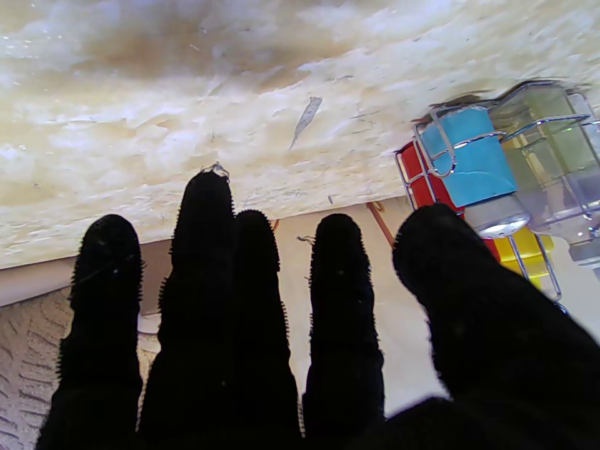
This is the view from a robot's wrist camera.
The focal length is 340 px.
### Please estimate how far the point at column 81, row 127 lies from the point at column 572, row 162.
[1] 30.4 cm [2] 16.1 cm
1

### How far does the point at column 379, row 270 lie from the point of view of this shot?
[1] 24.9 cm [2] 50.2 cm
2

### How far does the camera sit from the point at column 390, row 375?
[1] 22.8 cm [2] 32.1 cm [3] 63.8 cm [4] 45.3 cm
4

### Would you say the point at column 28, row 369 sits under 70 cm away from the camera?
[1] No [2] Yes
2

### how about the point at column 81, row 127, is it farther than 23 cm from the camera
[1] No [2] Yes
1

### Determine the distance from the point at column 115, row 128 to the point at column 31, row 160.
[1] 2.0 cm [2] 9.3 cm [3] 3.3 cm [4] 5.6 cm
4

